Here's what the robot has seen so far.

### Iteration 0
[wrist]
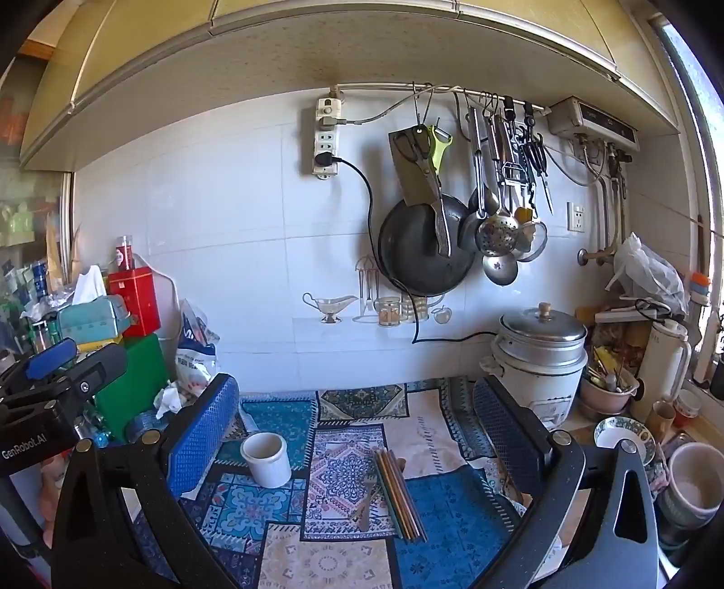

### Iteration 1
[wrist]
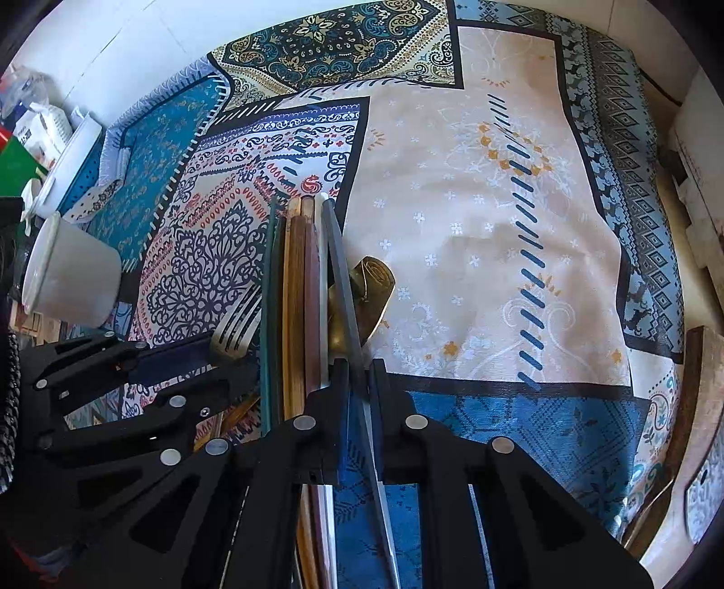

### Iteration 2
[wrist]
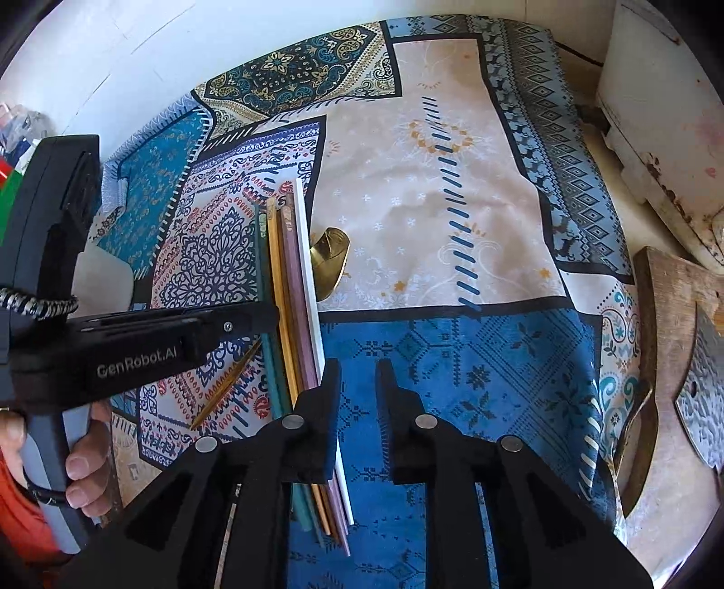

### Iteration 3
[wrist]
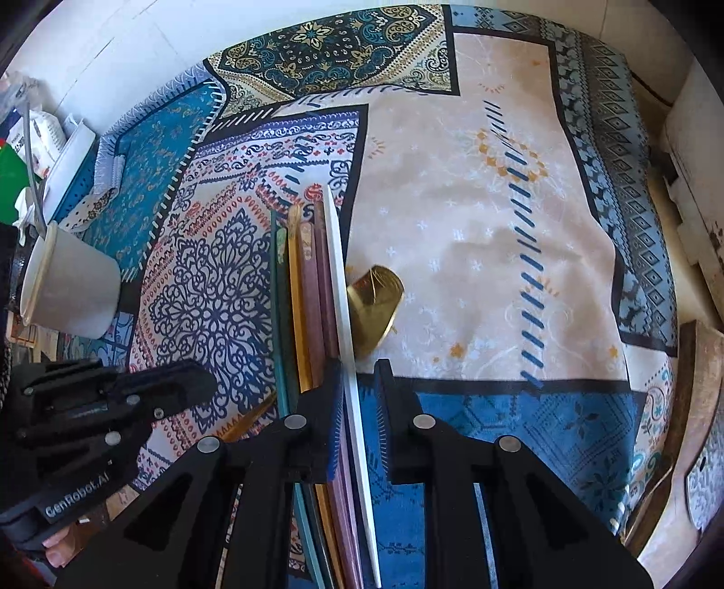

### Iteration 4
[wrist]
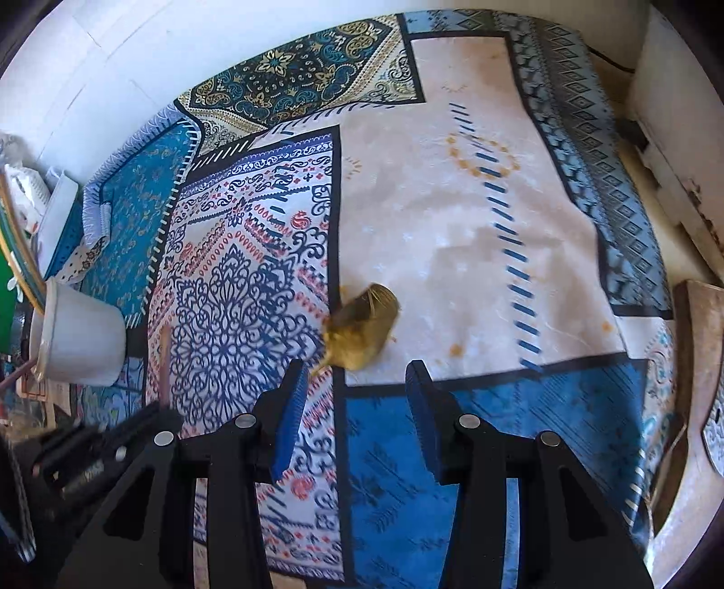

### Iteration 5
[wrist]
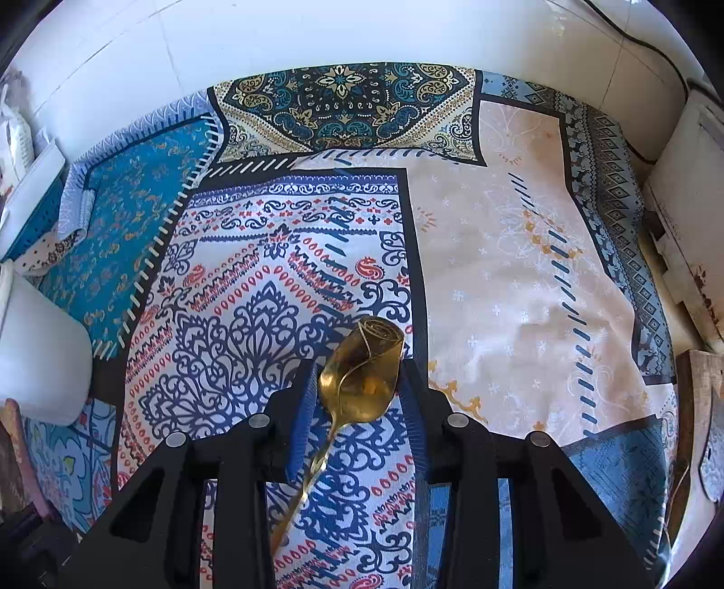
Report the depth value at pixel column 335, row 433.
~11.2cm
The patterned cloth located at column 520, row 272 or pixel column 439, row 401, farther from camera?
the patterned cloth located at column 520, row 272
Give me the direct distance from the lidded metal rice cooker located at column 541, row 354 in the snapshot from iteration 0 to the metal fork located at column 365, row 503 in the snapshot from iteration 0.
~45.0cm
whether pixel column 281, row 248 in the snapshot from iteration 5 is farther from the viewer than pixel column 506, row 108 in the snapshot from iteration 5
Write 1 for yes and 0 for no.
0
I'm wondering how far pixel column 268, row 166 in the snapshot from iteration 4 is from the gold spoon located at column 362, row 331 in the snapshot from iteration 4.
~16.0cm
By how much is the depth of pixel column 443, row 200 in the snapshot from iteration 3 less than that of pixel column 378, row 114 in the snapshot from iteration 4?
4.0cm
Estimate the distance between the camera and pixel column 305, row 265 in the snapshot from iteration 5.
~15.4cm
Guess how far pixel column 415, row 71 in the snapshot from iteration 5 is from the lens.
~17.0cm
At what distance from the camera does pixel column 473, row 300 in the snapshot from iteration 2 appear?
~15.2cm
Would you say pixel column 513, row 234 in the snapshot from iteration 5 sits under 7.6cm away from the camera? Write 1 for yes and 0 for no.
0
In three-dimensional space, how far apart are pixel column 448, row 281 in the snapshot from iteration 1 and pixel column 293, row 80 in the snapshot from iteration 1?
~24.4cm
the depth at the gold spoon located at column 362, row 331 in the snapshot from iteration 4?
~13.4cm
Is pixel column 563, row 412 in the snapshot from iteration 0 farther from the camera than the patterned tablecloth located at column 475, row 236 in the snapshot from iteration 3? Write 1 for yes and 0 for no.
1
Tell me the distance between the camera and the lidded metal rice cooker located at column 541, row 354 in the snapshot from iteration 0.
~46.8cm
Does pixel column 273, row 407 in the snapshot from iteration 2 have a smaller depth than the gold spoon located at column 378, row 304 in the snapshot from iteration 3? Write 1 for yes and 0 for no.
0
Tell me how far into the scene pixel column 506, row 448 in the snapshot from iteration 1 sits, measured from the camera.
~6.3cm
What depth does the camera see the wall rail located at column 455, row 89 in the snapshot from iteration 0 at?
~47.3cm
